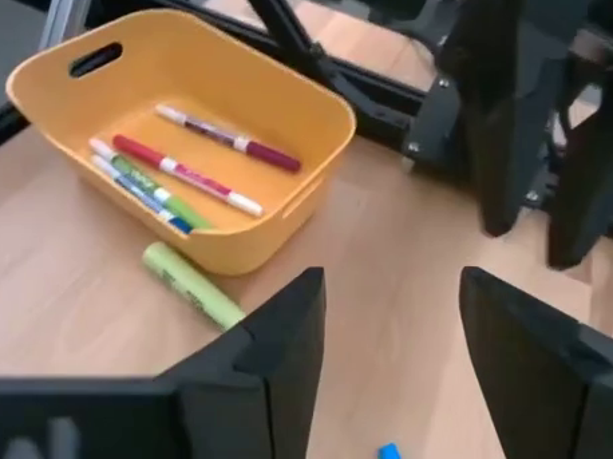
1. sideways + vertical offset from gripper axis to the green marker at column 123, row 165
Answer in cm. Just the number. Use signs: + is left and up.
[18.2, -2.2]
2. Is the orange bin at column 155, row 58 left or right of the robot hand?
left
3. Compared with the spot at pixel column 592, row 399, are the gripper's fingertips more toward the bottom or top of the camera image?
top
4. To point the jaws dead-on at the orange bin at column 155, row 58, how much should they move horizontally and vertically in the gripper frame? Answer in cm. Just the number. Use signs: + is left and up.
[16.8, 5.5]
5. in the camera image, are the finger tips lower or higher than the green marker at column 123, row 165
lower
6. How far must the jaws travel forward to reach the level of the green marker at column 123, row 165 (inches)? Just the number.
9.0
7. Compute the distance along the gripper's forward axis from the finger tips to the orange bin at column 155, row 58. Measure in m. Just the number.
0.282
